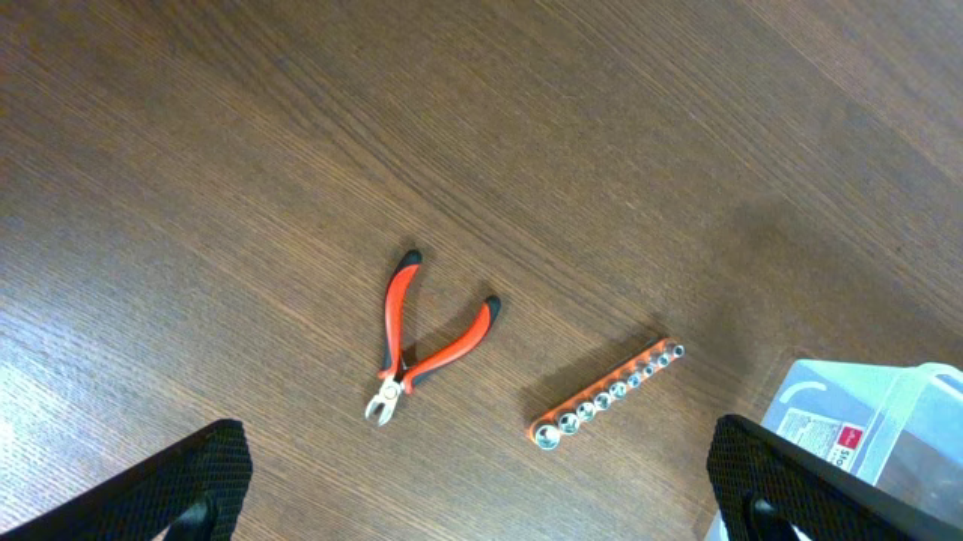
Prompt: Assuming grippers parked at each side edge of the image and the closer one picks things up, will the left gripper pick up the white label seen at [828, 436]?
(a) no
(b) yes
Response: (a) no

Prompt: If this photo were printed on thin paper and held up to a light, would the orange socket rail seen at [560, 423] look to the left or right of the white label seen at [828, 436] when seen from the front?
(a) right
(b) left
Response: (b) left

